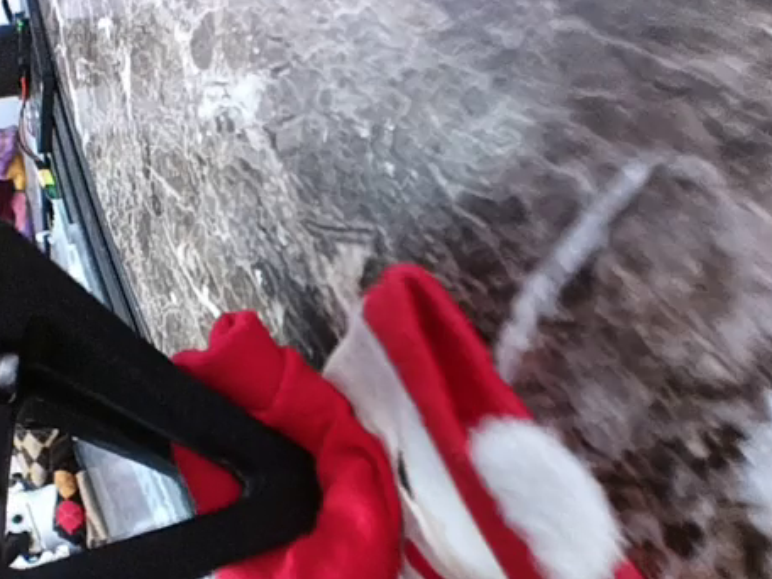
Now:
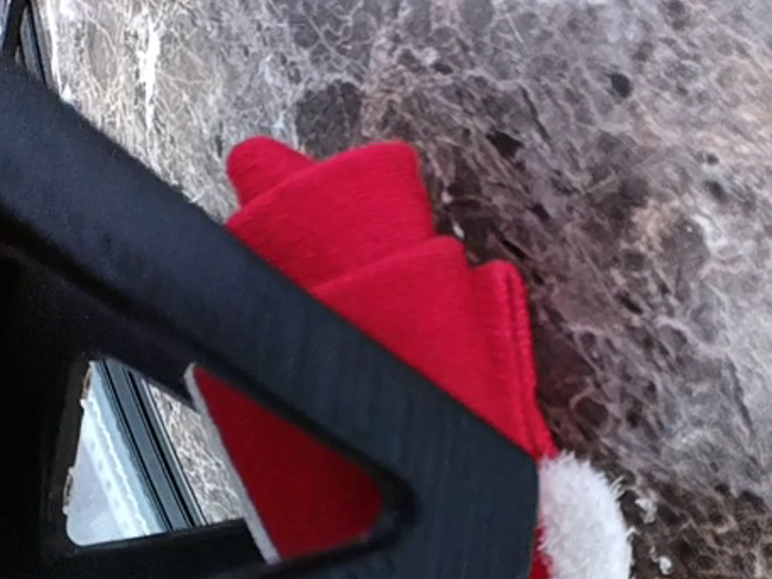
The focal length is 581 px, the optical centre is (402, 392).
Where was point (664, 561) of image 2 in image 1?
[388, 166]
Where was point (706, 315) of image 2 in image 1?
out of view
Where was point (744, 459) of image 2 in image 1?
[394, 54]
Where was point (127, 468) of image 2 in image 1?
hidden
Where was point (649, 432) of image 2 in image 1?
[350, 83]
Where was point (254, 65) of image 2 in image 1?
[172, 35]
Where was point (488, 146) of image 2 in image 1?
out of view
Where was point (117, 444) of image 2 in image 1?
hidden
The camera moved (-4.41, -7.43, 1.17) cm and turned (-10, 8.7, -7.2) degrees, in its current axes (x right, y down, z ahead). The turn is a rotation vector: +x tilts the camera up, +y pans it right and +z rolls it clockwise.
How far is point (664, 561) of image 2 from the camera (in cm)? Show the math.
In image 1: (388, 166)
Lens distortion: too large to triangulate
Depth by eye ≈ 6.9 cm
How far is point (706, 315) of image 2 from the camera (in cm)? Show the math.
In image 1: out of view, so can't triangulate
Depth by eye ≈ 5.7 cm
